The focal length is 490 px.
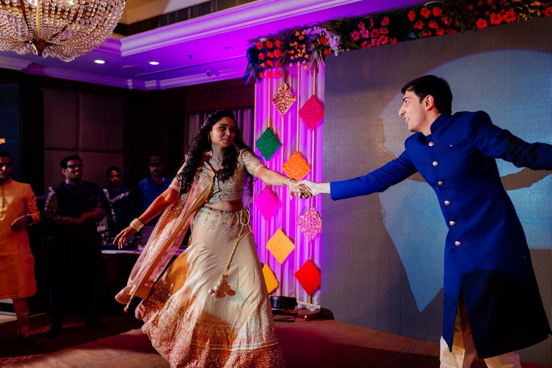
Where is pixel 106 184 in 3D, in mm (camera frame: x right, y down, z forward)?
(-2702, 5, 7793)

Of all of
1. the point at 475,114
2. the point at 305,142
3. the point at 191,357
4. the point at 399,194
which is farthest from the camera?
the point at 305,142

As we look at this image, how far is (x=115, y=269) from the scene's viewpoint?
5500 millimetres

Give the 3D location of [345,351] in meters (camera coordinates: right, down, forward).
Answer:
(0.57, 1.35, 3.96)

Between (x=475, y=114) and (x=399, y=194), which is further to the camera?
(x=399, y=194)

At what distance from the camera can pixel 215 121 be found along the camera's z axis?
3.31 metres

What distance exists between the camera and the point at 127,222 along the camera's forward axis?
22.0 ft

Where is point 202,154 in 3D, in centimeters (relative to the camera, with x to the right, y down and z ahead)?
(-51, -20, 338)

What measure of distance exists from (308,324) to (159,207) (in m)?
2.12

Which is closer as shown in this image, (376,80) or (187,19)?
(376,80)

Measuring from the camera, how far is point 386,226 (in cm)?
449

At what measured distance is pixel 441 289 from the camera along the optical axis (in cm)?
414

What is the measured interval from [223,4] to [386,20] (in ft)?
5.62

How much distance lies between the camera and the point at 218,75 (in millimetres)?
7164

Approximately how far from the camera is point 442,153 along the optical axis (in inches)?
92.2

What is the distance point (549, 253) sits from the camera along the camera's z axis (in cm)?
363

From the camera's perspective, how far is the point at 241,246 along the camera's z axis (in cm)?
310

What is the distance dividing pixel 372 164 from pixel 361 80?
81 centimetres

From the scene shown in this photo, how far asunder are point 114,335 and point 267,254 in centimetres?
186

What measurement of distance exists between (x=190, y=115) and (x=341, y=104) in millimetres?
3831

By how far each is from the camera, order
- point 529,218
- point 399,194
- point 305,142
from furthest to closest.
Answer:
point 305,142
point 399,194
point 529,218

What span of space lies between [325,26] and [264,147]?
1457 mm

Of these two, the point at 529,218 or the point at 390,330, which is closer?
the point at 529,218
